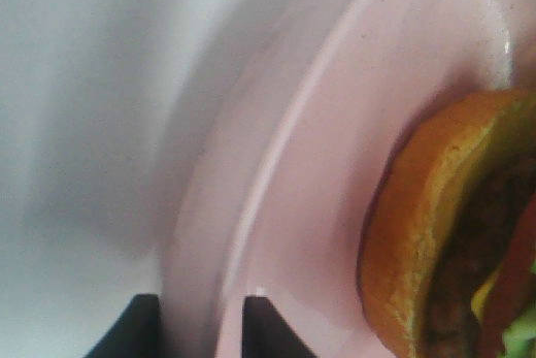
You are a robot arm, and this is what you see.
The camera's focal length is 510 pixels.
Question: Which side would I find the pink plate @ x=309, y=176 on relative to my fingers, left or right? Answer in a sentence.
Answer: Horizontally, the pink plate @ x=309, y=176 is offset from the gripper to the right.

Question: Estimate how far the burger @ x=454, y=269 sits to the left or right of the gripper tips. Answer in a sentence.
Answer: In the left-right direction, the burger @ x=454, y=269 is displaced from the claw by 0.070 meters right.

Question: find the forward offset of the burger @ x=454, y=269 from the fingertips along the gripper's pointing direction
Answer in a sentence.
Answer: Counting only the direction the gripper points, the burger @ x=454, y=269 is ahead of the jaw tips by 0.026 meters.

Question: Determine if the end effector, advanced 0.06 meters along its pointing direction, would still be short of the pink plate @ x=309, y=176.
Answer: no

